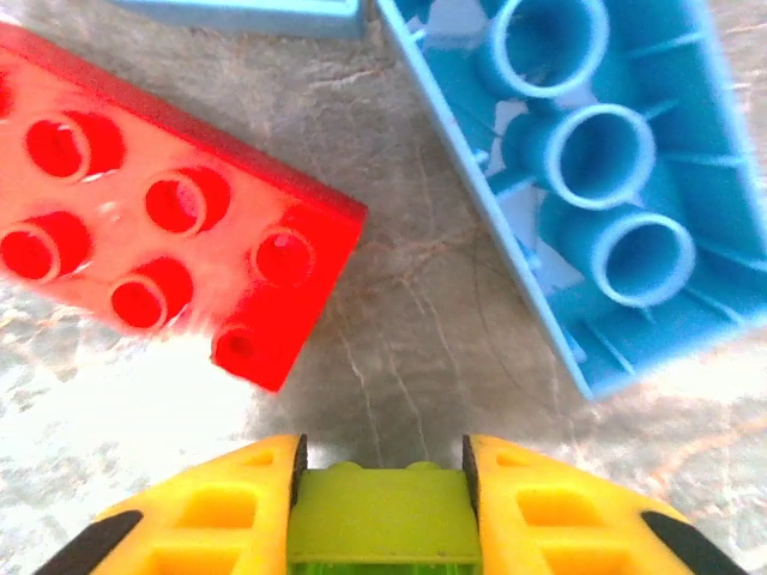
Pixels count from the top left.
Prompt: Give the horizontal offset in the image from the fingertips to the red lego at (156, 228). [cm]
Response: 3.2 left

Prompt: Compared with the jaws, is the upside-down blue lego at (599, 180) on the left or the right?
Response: right

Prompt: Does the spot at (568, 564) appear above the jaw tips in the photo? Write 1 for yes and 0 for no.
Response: 0

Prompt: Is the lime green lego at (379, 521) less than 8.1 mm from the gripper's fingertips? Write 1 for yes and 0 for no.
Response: 0

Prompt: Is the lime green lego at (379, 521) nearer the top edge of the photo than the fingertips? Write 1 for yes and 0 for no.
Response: 0

